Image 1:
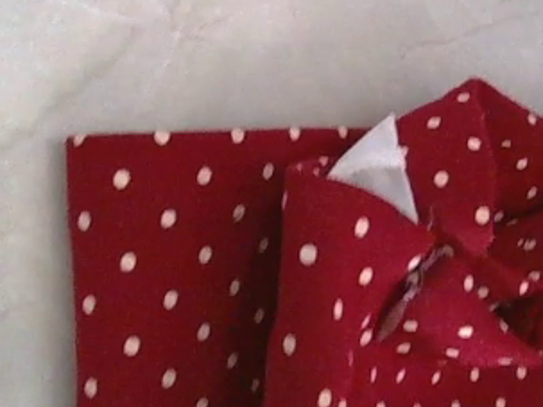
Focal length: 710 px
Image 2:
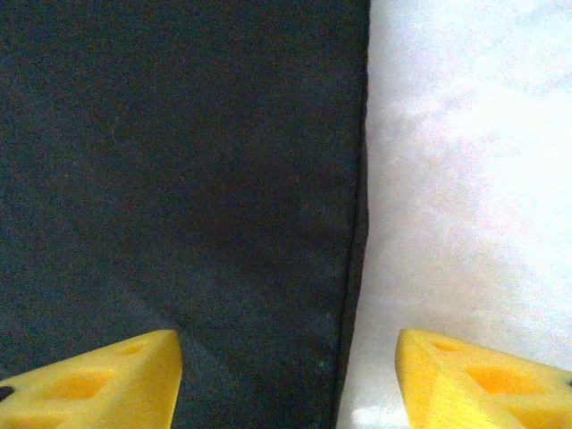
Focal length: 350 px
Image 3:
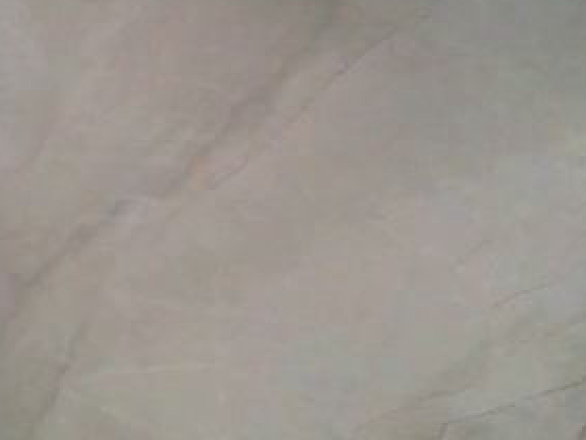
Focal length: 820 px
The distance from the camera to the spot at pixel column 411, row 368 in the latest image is 0.25 m.
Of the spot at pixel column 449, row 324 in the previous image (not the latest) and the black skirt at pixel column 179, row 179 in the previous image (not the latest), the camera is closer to the spot at pixel column 449, row 324 in the previous image (not the latest).
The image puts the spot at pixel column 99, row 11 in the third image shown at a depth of 0.31 m.
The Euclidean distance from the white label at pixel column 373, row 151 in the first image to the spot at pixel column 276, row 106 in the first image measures 0.04 m.
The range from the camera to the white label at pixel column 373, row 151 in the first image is 0.16 m.
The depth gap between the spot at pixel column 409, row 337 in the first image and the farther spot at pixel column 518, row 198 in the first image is 0.04 m.
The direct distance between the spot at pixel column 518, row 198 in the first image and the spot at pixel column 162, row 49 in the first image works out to 0.11 m.
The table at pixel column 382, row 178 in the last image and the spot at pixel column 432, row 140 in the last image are 0.02 m apart.
